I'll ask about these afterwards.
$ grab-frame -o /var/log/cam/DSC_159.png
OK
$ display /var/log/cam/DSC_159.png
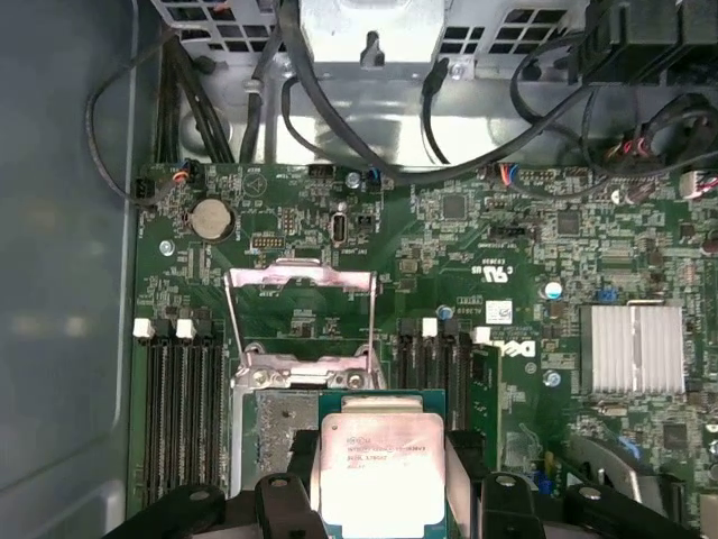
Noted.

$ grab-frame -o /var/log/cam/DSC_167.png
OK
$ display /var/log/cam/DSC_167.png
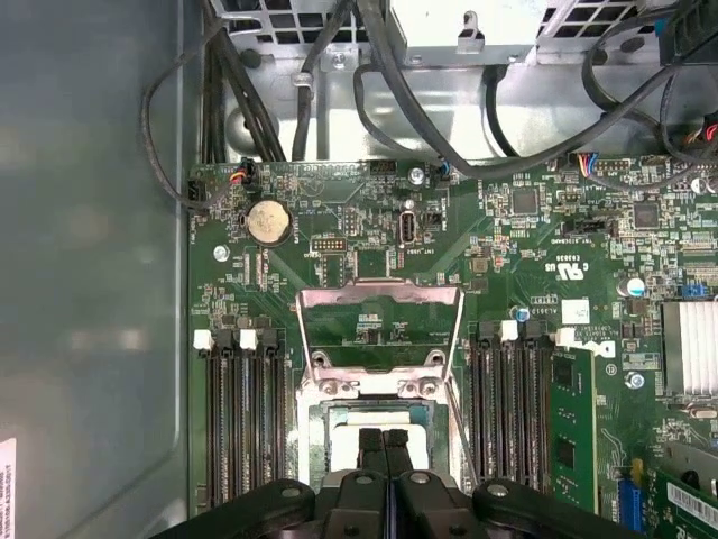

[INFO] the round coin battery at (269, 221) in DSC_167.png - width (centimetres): 2.2
